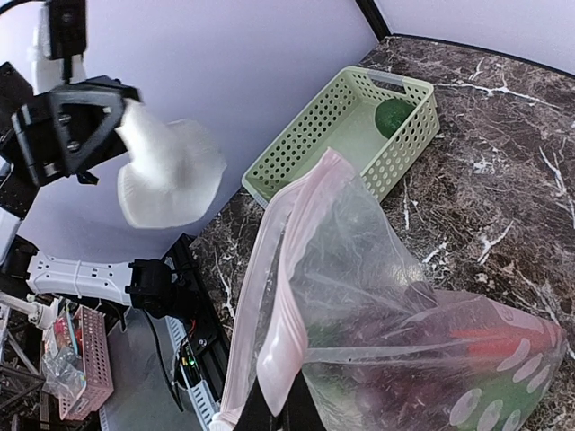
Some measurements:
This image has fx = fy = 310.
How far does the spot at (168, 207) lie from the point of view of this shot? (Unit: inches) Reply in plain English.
The distance from the camera to the spot at (168, 207) is 7.4 in.
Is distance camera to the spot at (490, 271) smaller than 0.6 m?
Yes.
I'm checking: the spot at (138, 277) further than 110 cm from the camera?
No.
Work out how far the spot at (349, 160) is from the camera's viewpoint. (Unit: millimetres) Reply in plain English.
Looking through the camera, the spot at (349, 160) is about 512 mm away.
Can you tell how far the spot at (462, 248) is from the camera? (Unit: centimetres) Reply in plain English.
The spot at (462, 248) is at a depth of 33.2 cm.
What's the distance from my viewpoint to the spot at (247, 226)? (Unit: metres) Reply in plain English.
From where the picture was taken, the spot at (247, 226) is about 0.594 m away.
